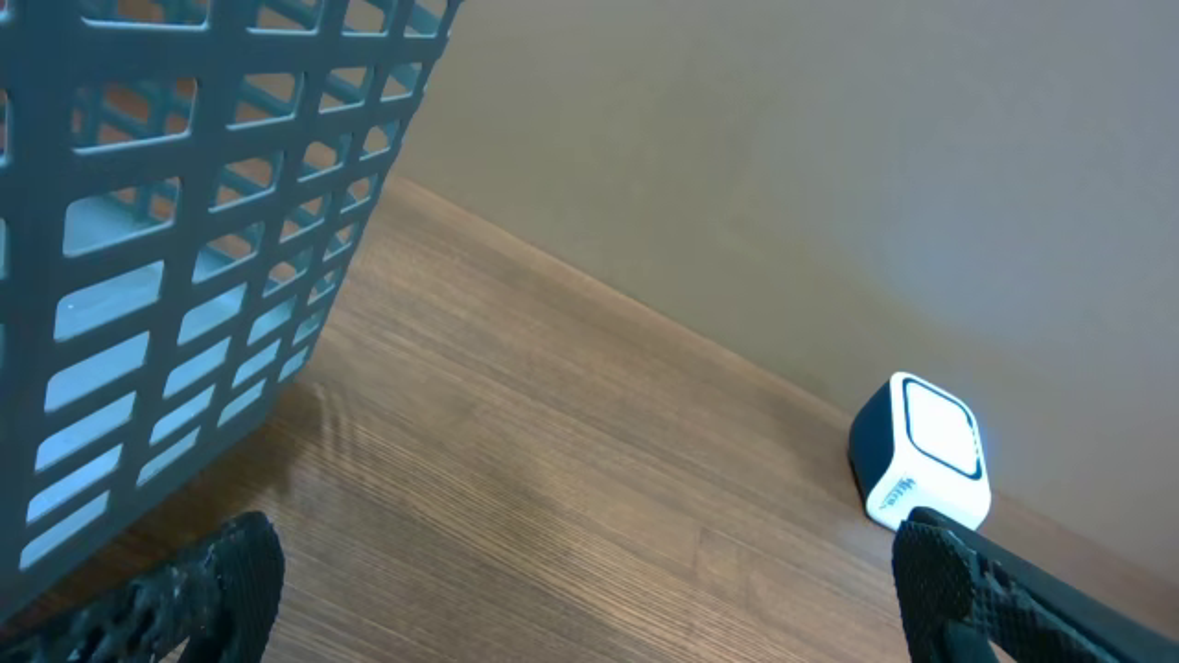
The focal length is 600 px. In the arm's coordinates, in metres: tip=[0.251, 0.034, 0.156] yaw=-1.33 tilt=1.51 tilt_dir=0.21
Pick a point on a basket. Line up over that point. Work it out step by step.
Basket: pixel (207, 116)
Going straight down, the gripper lands: below the picture
Offset right in the picture ≈ -0.097 m
Offset up in the picture ≈ 0.069 m
Picture right, in the arm's axes = (cos(yaw), sin(yaw)) = (cos(-1.33), sin(-1.33)) = (0.238, -0.971)
Picture up, in the arm's axes = (-sin(yaw), cos(yaw)) = (0.971, 0.238)
Move = offset right × picture right + offset up × picture up = -0.097 × (0.238, -0.971) + 0.069 × (0.971, 0.238) = (0.044, 0.111) m
Target = tip + move = (0.251, 0.034) + (0.044, 0.111) = (0.295, 0.145) m
Distance to move = √(0.044² + 0.111²) = 0.119 m
Lined up to begin with (within 0.02 m)? 0.119 ≥ 0.02, so no
